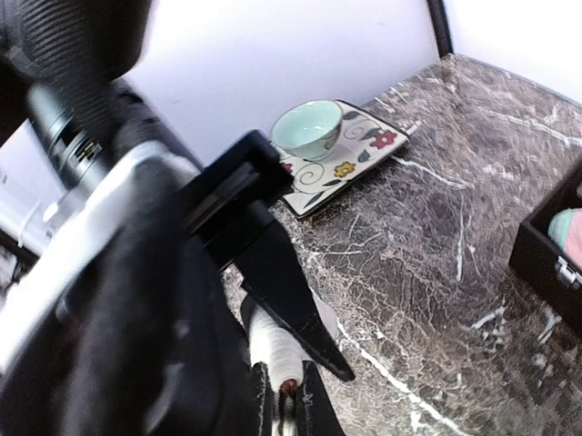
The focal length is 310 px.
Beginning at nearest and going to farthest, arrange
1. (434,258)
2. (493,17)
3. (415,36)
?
(434,258) < (493,17) < (415,36)

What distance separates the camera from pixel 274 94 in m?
0.54

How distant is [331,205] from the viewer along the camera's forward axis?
17.08 inches

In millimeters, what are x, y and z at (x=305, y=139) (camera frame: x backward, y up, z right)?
(-499, 130, 37)

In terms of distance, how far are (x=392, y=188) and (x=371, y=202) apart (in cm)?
3.5

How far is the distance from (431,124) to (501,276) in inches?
10.89

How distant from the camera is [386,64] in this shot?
57.0 centimetres

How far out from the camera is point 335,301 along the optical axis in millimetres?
342

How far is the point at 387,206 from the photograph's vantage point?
390 mm

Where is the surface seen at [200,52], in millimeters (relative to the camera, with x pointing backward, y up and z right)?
(-447, 271, -133)

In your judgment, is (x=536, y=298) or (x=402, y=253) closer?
(x=536, y=298)

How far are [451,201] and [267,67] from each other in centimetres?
37.2

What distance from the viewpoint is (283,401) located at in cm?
7.5

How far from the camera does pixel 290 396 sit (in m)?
0.08

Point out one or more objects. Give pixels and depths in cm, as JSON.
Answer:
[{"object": "cream sock", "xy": [273, 344], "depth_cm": 9.8}]

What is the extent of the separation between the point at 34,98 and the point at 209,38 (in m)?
0.41

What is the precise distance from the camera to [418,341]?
0.27 meters
